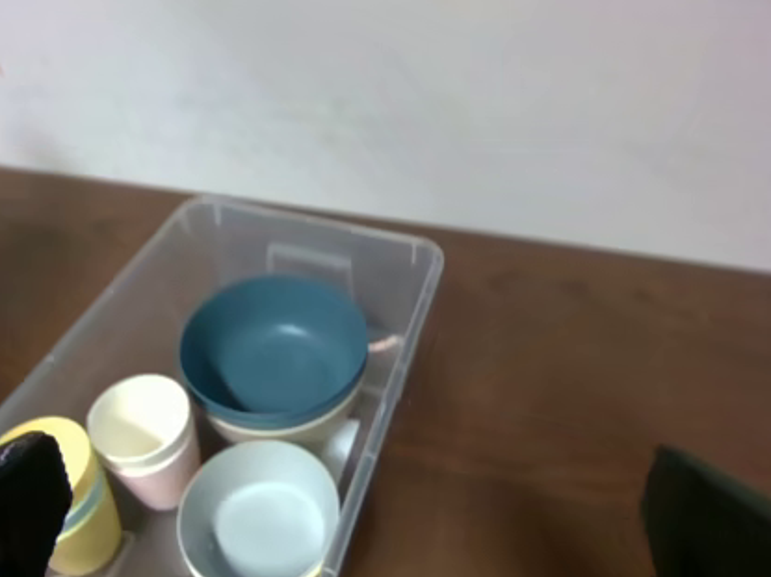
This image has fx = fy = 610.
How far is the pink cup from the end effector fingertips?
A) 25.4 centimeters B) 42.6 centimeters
B
